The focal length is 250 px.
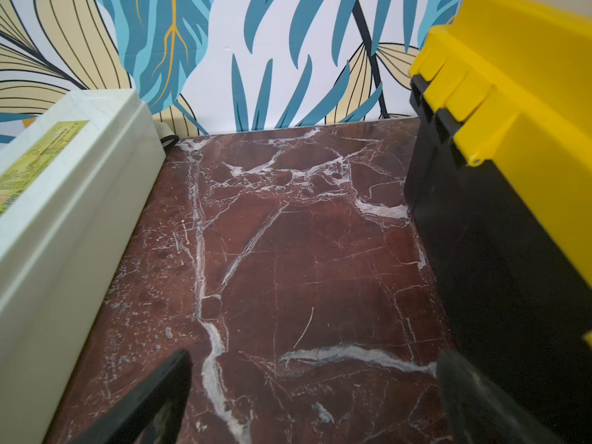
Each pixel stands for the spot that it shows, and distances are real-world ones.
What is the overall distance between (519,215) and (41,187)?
30.2 cm

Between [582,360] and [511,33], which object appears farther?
[511,33]

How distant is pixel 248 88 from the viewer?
40.9cm

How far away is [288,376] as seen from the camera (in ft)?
0.61

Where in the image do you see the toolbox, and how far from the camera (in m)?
[540, 154], 0.092 m

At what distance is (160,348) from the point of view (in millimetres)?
207

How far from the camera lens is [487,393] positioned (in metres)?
0.07

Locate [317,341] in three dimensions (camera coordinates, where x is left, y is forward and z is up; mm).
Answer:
(-18, 199, -89)

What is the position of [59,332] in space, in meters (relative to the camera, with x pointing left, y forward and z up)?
(0.168, 0.191, -0.074)

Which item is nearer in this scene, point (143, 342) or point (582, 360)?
point (582, 360)

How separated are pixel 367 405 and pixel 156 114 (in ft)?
1.55

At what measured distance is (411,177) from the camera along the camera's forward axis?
26.0cm

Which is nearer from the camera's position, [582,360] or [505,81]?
[582,360]

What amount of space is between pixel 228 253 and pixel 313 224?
94 mm

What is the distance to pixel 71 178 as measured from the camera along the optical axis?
0.21 meters

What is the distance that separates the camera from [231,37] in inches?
14.26

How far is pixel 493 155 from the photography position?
11.6cm

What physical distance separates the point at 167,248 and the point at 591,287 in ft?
0.99
